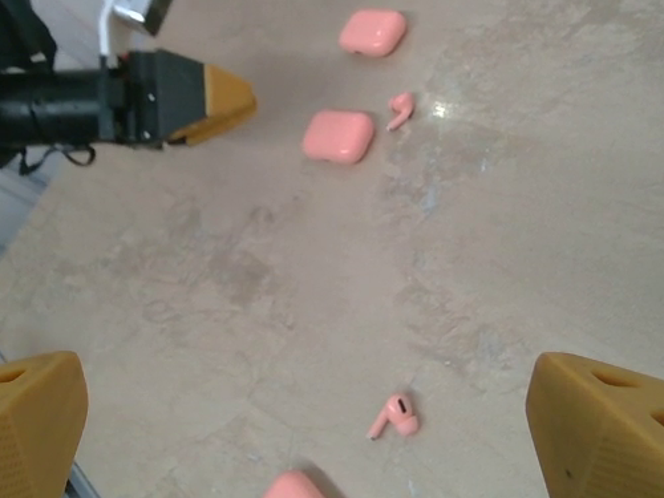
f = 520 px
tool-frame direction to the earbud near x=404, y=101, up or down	down
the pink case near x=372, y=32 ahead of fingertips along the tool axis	39.8 cm
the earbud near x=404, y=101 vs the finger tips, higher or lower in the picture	higher
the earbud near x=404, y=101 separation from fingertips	33.8 cm
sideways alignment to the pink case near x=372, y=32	5.5 cm to the right
